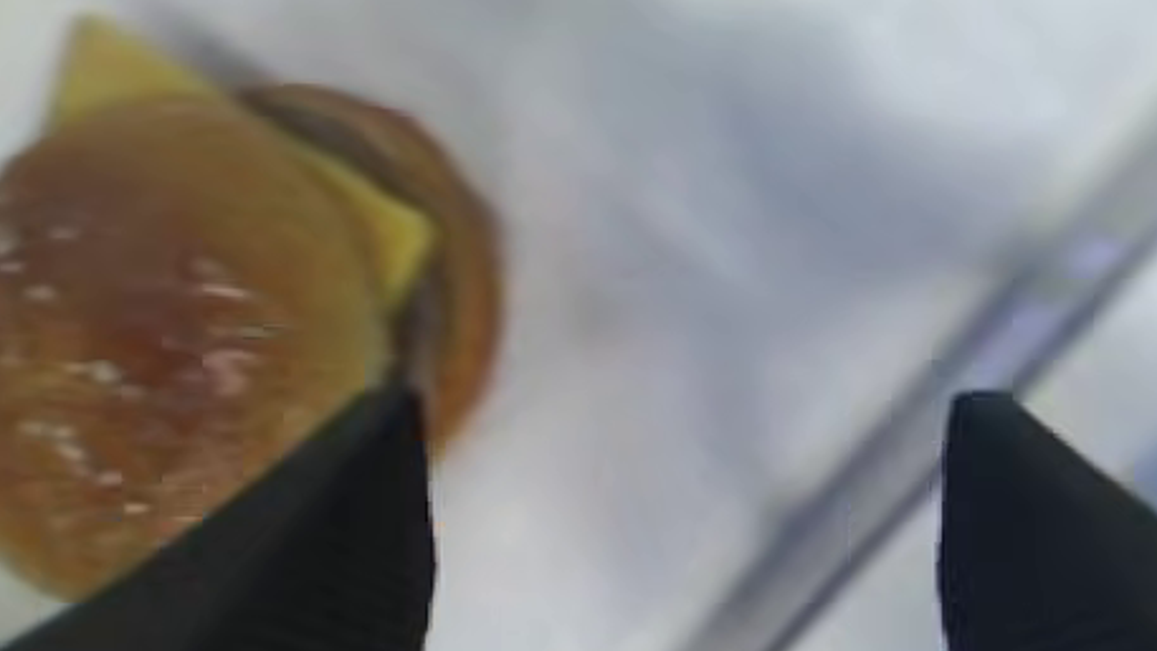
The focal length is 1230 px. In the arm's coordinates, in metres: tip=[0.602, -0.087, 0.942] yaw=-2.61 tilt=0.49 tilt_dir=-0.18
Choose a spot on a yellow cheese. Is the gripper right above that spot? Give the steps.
Yellow cheese: pixel (112, 67)
Where the gripper would land: (925, 296)
Gap right in the image: about -0.150 m
Gap up in the image: about 0.042 m
Image right, in the arm's axes = (cos(yaw), sin(yaw)) = (cos(-2.61), sin(-2.61)) = (-0.862, -0.507)
Image up, in the arm's axes = (-sin(yaw), cos(yaw)) = (0.507, -0.862)
Move = gap right * image right + gap up * image up = -0.150 * (-0.862, -0.507) + 0.042 * (0.507, -0.862) = (0.151, 0.040) m
Target = tip + move = (0.602, -0.087) + (0.151, 0.040) = (0.753, -0.047) m
Distance to move = sqrt(0.151^2 + 0.040^2) = 0.156 m
Lined up (within 0.02 m)? 0.156 >= 0.02, so no
